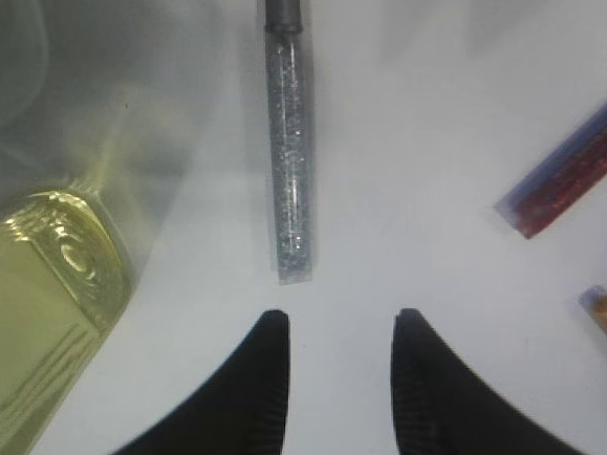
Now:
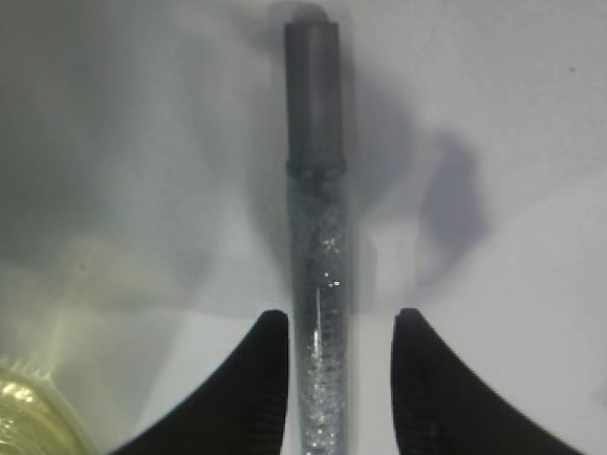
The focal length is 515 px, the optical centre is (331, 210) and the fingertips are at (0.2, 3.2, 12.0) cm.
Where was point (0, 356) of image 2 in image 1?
[63, 176]
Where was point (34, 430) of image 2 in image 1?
[89, 233]
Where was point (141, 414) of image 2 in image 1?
[160, 232]
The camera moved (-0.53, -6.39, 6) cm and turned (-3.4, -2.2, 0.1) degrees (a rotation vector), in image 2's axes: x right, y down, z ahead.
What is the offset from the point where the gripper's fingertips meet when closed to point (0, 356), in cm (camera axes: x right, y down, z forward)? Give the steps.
Match in image 1: (63, 176)
Lens distortion: small
With the camera's turn undone = (63, 176) rotated by (3.4, 2.2, -0.1) degrees = (86, 147)
Shift in y = 147 - 356 = -209 px
Pixels from centre = 147 - 210 = -63 px
Depth = (focal length * move down - pixels from centre * move ahead) / shift = (515 * (-6.39) - (-63) * 6) / (-209) = (-3290.85 - (-378)) / (-209) = -2912.85 / (-209) = 13.9 cm
Right of the camera = (x - centre x) * depth / focal length = (0 - 331) * 13.9 / 515 = -8.9 cm
Down from the camera = (y - centre y) * depth / focal length = (356 - 210) * 13.9 / 515 = 3.9 cm
From the fingertips = (right, down, depth) - fingertips = (-8.9, 3.9, 13.9) - (0.2, 3.2, 12.0) = (-9.1, 0.7, 1.9) cm
Between the fingers? no
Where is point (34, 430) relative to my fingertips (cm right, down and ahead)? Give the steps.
Match in image 1: (89, 233)
Lens distortion: small
With the camera's turn undone = (89, 233) rotated by (3.4, 2.2, -0.1) degrees = (113, 203)
Shift in y = 203 - 430 = -227 px
Pixels from centre = 203 - 210 = -7 px
Depth = (focal length * move down - pixels from centre * move ahead) / shift = (515 * (-6.39) - (-7) * 6) / (-227) = (-3290.85 - (-42)) / (-227) = -3248.85 / (-227) = 14.3 cm
Right of the camera = (x - centre x) * depth / focal length = (34 - 331) * 14.3 / 515 = -8.2 cm
Down from the camera = (y - centre y) * depth / focal length = (430 - 210) * 14.3 / 515 = 6.1 cm
From the fingertips = (right, down, depth) - fingertips = (-8.2, 6.1, 14.3) - (0.2, 3.2, 12.0) = (-8.4, 2.9, 2.3) cm
Between the fingers? no
